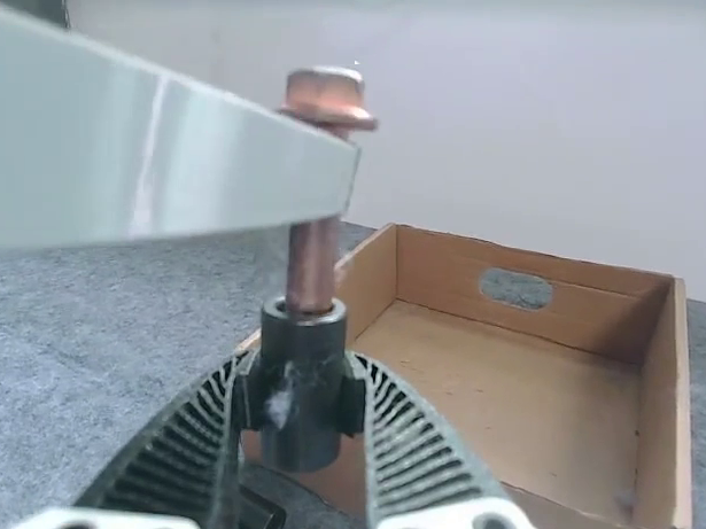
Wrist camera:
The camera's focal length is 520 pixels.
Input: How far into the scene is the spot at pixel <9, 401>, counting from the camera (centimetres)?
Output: 31.2cm
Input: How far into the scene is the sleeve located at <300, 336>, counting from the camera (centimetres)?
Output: 10.6cm
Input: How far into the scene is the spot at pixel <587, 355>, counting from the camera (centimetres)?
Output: 34.2cm
